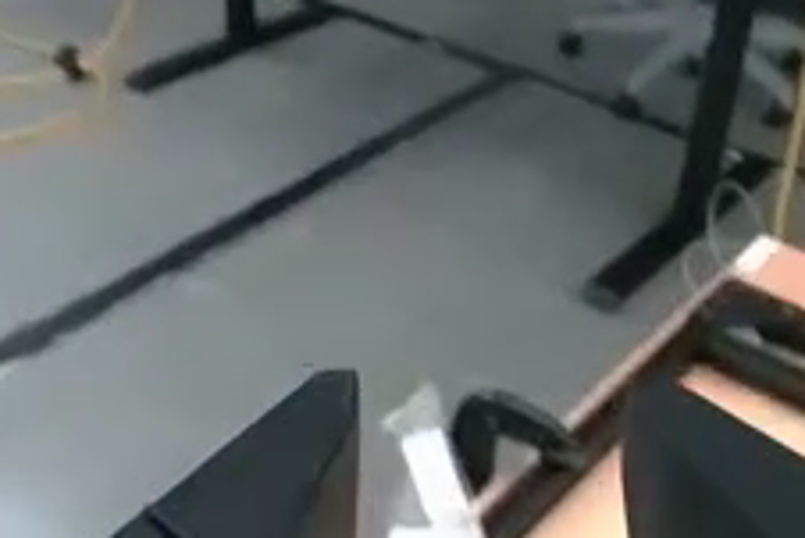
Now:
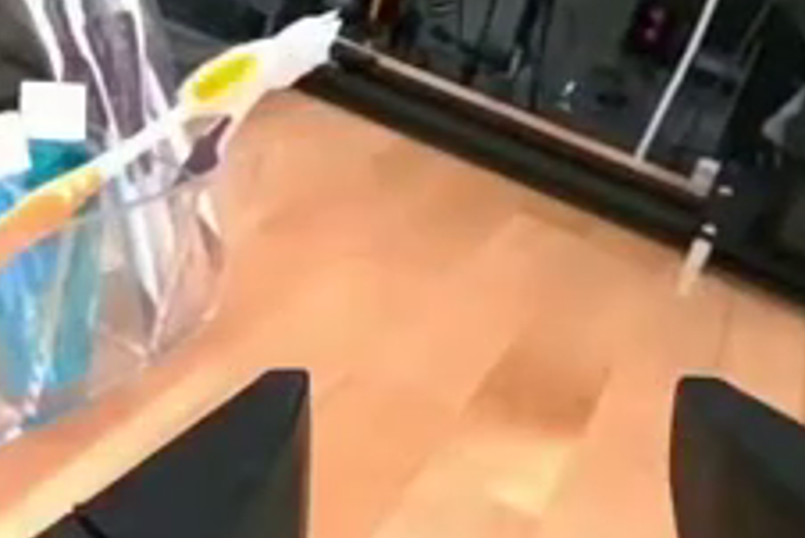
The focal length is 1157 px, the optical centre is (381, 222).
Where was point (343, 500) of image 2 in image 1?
out of view
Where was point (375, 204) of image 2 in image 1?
out of view
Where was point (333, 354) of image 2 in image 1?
out of view
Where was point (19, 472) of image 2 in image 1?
out of view
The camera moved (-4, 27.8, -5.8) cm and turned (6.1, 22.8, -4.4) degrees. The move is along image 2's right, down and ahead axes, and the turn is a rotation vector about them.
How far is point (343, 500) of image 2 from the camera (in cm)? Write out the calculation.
Same point in image 1: out of view, so can't triangulate
Estimated depth: about 40.4 cm
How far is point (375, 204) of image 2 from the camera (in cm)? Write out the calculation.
Same point in image 1: out of view, so can't triangulate
Estimated depth: about 67.2 cm
